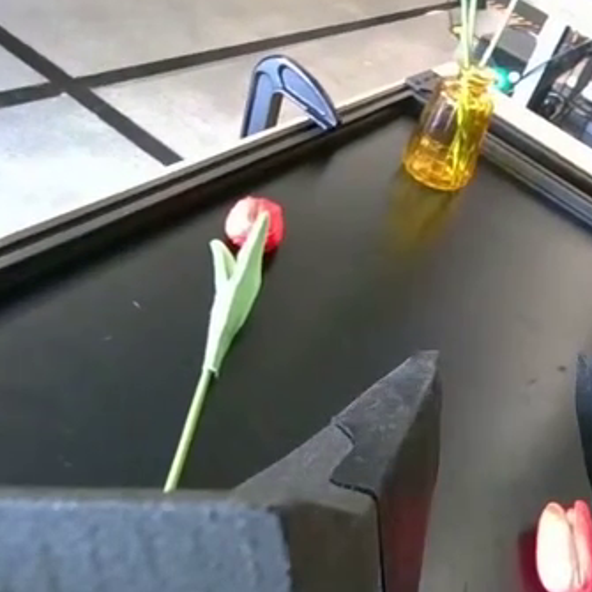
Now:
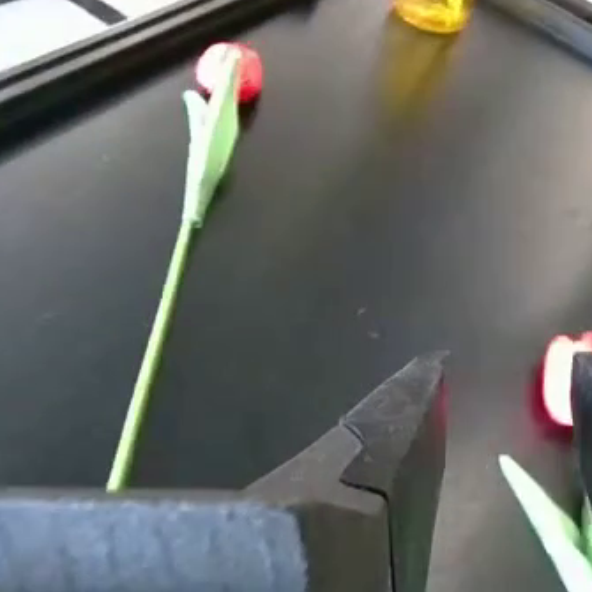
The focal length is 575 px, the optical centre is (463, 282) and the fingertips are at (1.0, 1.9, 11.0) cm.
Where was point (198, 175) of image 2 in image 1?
[220, 327]
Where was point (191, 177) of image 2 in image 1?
[213, 329]
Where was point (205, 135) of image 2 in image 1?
[230, 287]
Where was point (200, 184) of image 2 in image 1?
[221, 336]
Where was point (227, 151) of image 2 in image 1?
[248, 303]
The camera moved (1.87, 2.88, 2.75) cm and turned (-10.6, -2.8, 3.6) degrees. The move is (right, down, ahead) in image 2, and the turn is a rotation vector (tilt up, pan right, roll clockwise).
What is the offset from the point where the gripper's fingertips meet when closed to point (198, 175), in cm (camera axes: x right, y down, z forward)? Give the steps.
In image 1: (220, 327)
Lens distortion: small
With the camera's turn undone = (220, 327) rotated by (10.6, 2.8, -3.6) degrees = (252, 235)
Parallax in y = 235 - 175 = 60 px
Pixels from centre = 235 - 282 = -47 px
Depth = (focal length * move down - pixels from centre * move ahead) / parallax = (575 * 2.88 - (-47) * 2.75) / 60 = (1656 - (-129.25)) / 60 = 1785.25 / 60 = 29.8 cm
Right of the camera = (x - centre x) * depth / focal length = (198 - 463) * 29.8 / 575 = -13.7 cm
Down from the camera = (y - centre y) * depth / focal length = (175 - 282) * 29.8 / 575 = -5.5 cm
From the fingertips = (right, down, depth) - fingertips = (-13.7, -5.5, 29.8) - (1.0, 1.9, 11.0) = (-14.7, -7.4, 18.8) cm
Between the fingers? no
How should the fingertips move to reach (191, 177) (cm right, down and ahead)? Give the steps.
In image 1: (213, 329)
Lens distortion: small
With the camera's turn undone = (213, 329) rotated by (10.6, 2.8, -3.6) degrees = (246, 237)
Parallax in y = 237 - 177 = 60 px
Pixels from centre = 237 - 282 = -45 px
Depth = (focal length * move down - pixels from centre * move ahead) / parallax = (575 * 2.88 - (-45) * 2.75) / 60 = (1656 - (-123.75)) / 60 = 1779.75 / 60 = 29.7 cm
Right of the camera = (x - centre x) * depth / focal length = (191 - 463) * 29.7 / 575 = -14.0 cm
Down from the camera = (y - centre y) * depth / focal length = (177 - 282) * 29.7 / 575 = -5.4 cm
From the fingertips = (right, down, depth) - fingertips = (-14.0, -5.4, 29.7) - (1.0, 1.9, 11.0) = (-15.0, -7.3, 18.7) cm
Between the fingers? no
